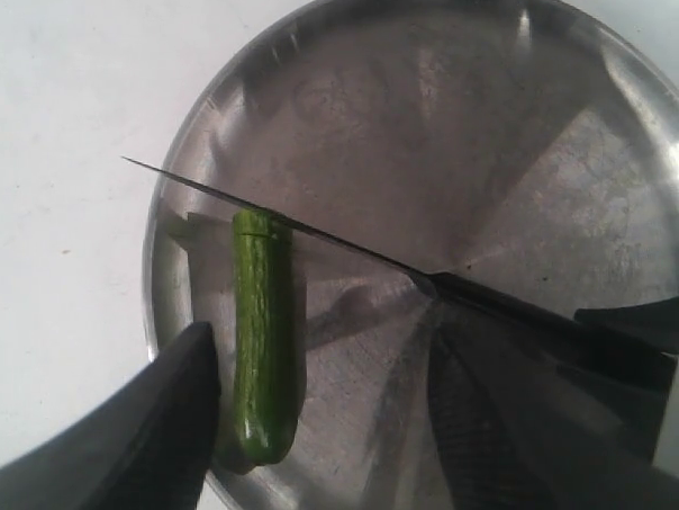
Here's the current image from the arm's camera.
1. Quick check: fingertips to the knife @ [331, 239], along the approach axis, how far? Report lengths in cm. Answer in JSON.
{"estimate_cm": 12.3}
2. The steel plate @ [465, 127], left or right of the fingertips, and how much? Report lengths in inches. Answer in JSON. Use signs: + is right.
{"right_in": 2.7}
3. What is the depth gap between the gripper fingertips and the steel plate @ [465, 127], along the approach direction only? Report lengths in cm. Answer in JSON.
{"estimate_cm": 15.9}
